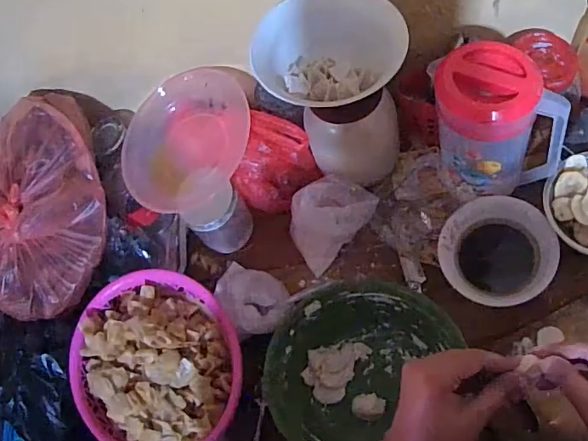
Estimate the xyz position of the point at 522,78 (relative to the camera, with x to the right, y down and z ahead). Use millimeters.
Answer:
(259, -162, 542)

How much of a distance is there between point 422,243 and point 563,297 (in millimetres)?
207

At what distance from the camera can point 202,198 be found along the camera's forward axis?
0.743 meters

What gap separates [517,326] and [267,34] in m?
0.515

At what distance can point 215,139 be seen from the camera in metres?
0.761

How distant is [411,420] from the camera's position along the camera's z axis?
367 millimetres

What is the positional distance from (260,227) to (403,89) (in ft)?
1.047

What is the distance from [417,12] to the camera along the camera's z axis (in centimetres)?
69.9

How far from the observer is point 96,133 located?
0.827 meters

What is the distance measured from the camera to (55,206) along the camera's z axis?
67.9 cm

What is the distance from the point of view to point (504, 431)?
1.929 ft

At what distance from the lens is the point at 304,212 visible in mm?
724

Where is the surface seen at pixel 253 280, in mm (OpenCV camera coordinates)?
(-61, 86, 755)

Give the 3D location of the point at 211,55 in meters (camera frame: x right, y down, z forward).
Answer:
(-0.129, -0.228, 0.734)

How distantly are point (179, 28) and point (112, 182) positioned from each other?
25.4cm

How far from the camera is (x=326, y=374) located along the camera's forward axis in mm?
681
